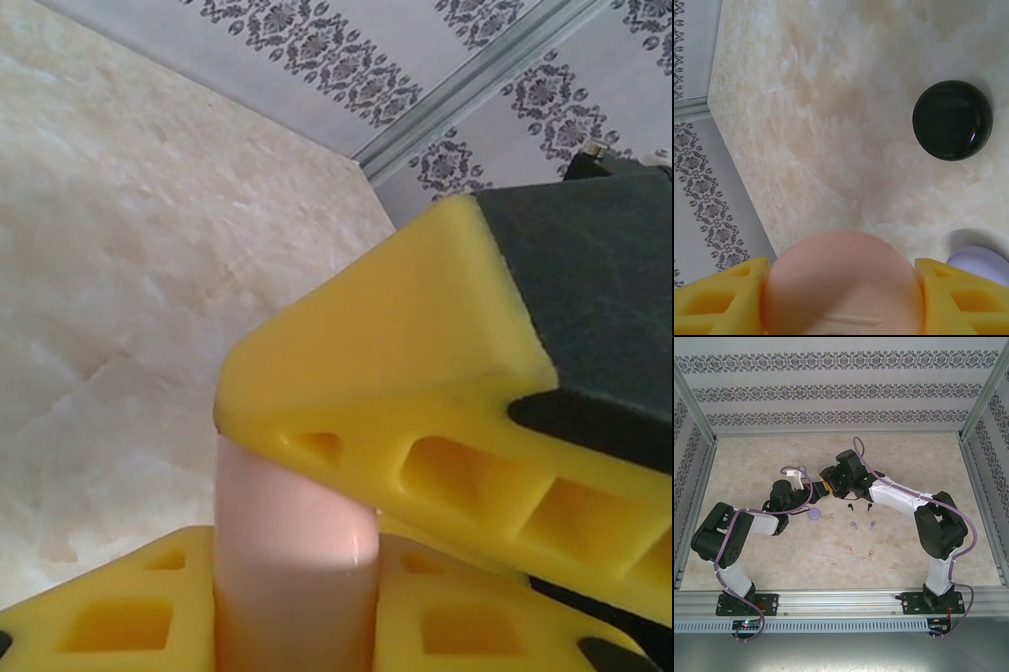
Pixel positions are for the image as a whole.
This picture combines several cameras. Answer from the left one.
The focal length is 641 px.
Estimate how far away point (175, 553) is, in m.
0.081
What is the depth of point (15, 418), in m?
0.227
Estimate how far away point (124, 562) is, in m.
0.078
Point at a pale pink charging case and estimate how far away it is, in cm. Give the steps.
Position in the image: (296, 574)
Opposite edges: (214, 577), (377, 580)
Size in pixels = sqrt((377 - 214)^2 + (580 - 577)^2) = 163 px
True size ≈ 1.9 cm
Depth = focal length * true size / size in pixels = 641 * 1.9 / 163 = 7.5 cm
